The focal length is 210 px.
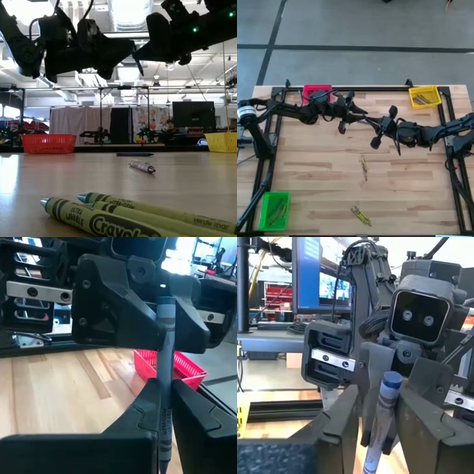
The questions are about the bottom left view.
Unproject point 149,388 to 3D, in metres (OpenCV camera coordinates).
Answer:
(0.014, 0.014, 0.092)

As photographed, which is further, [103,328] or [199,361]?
[199,361]

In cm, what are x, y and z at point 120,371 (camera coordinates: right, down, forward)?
(0.6, 3.9, 52.2)

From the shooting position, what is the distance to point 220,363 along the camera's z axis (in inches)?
95.58

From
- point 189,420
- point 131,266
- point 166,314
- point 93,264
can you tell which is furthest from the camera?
point 131,266

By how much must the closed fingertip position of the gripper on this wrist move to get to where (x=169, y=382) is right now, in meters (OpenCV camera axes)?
(-0.003, -0.006, -0.008)

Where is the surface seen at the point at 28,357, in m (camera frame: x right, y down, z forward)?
(-0.211, 0.004, 0.544)

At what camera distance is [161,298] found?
0.319ft

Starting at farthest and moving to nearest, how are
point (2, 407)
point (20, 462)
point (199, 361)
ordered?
point (199, 361) > point (2, 407) > point (20, 462)

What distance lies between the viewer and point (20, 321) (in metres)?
0.163

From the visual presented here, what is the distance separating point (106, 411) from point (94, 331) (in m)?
0.277

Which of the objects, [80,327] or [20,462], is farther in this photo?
[80,327]

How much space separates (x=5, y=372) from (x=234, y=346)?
10.165ft

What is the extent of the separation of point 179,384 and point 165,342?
0.80 inches

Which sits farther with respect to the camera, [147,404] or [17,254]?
[17,254]

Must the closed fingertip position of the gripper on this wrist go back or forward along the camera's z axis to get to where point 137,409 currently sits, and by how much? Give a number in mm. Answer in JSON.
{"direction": "back", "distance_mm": 34}

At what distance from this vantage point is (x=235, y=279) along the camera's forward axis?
110.94 inches

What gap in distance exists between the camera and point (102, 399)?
16.90 inches

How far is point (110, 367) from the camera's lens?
21.00 inches

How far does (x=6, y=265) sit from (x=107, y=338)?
0.080m

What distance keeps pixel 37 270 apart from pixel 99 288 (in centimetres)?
5.3

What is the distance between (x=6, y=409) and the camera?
387 mm

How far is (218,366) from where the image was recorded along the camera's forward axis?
2.336 m

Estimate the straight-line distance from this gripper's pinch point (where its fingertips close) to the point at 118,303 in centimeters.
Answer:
5.5

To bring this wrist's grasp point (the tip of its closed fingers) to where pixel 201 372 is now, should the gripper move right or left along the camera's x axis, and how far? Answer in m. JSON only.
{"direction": "right", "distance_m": 0.155}

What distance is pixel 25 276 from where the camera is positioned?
151 millimetres

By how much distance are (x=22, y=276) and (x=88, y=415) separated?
0.932 ft
